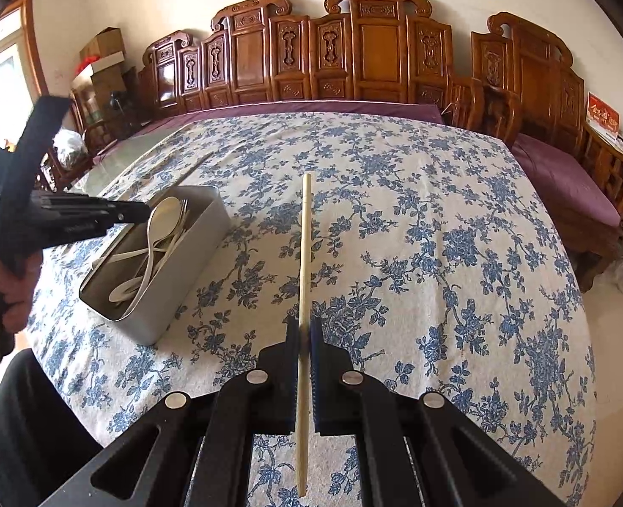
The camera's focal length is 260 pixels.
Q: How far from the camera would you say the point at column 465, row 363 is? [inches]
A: 7.3
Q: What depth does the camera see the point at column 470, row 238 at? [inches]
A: 11.1
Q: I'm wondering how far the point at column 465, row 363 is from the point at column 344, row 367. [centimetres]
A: 16.7
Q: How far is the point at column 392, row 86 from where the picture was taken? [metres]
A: 1.012
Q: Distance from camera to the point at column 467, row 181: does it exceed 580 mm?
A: no
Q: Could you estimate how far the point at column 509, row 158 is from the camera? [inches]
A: 17.2
